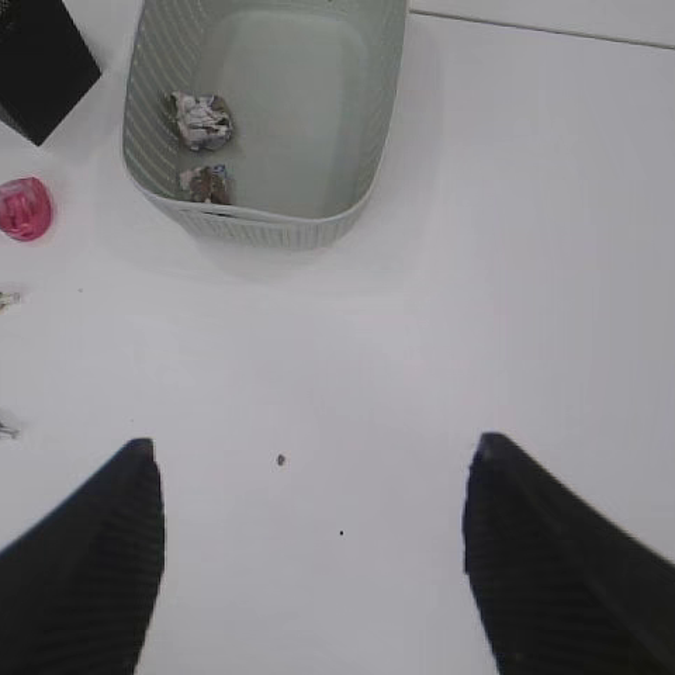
In normalised coordinates running from -1 at the left edge to +1 at the right edge, is the pink sharpener's horizontal coordinate negative or positive? negative
If the gripper needs to reach the pink sharpener, does it go right or left from the camera's viewpoint? left
